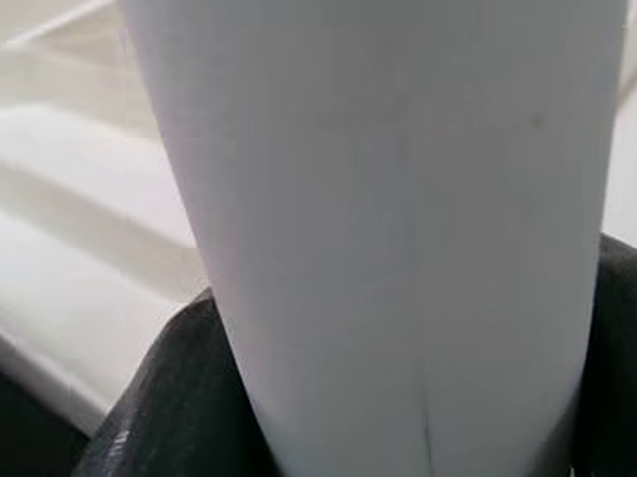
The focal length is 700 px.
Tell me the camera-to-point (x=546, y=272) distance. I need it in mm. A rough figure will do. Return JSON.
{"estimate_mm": 55}

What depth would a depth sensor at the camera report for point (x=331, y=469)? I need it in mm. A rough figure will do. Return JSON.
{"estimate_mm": 63}

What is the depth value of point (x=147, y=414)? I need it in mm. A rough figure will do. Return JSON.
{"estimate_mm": 62}

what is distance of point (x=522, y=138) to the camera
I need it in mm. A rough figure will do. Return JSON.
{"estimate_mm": 51}

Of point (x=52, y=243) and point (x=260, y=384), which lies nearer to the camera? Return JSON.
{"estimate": "point (x=260, y=384)"}

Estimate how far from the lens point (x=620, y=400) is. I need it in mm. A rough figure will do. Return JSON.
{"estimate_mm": 59}

